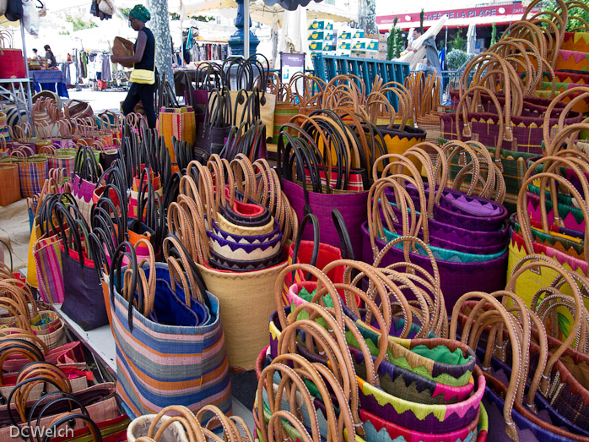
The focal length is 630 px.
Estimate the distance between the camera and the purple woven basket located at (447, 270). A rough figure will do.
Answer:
1.8 meters
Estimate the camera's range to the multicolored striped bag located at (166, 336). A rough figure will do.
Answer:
1.7 meters
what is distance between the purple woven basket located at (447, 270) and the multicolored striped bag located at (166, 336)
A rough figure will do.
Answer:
0.8 meters
